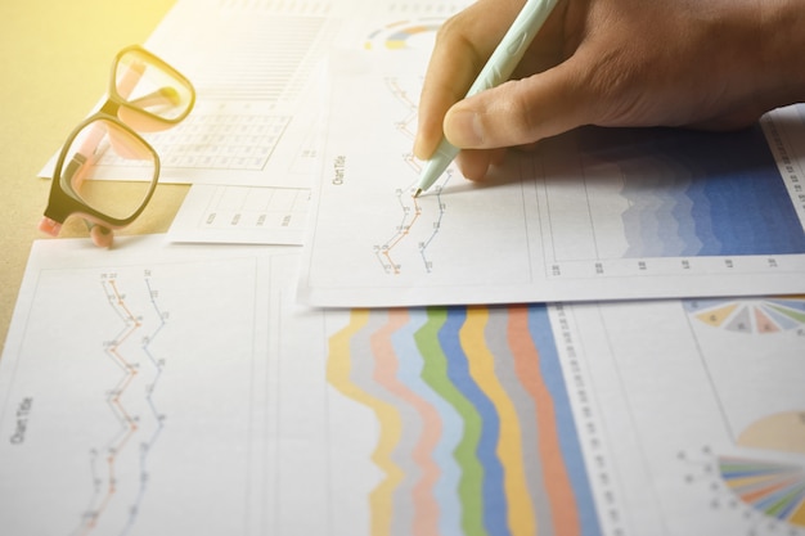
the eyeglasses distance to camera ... 25.2 inches
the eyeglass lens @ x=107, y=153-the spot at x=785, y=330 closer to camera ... The spot at x=785, y=330
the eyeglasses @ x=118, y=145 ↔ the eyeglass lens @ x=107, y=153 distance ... 0.6 inches
